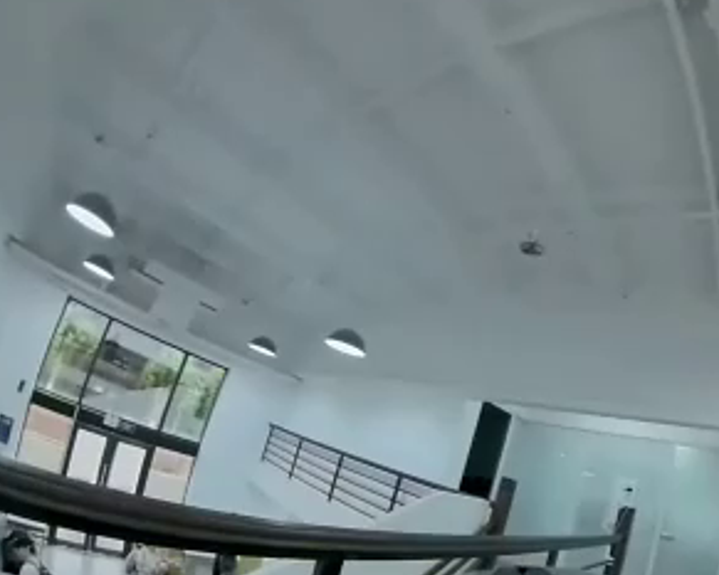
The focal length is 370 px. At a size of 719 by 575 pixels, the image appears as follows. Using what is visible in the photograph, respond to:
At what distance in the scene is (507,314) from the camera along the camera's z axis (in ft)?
14.926

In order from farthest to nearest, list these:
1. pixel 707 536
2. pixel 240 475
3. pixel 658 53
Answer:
pixel 240 475, pixel 707 536, pixel 658 53

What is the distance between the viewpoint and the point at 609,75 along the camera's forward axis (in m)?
1.950

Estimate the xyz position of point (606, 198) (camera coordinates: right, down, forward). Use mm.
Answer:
(1944, -862, 2700)

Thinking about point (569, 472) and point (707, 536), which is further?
point (569, 472)

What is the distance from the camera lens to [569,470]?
14.922 feet

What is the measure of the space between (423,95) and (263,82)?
4.863ft

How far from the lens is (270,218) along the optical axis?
17.417ft

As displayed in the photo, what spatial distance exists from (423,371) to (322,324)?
286.0 cm

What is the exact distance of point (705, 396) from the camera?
7.517 ft

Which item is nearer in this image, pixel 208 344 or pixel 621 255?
pixel 621 255

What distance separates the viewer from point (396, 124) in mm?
3295

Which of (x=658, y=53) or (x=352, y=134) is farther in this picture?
(x=352, y=134)

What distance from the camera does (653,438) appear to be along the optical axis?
3765mm

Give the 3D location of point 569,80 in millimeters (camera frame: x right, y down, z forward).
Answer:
(1209, -1446, 2147)

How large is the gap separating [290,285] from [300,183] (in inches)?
98.61

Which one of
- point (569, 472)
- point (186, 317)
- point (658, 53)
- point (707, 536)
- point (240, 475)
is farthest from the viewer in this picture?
point (240, 475)

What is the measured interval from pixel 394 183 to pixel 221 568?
7471 mm

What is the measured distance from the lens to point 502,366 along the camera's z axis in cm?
426.9

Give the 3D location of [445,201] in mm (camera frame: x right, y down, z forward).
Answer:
(818, -889, 3809)

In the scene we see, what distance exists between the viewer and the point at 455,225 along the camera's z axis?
4.030m

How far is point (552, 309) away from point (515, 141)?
85.87 inches

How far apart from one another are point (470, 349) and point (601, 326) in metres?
1.800
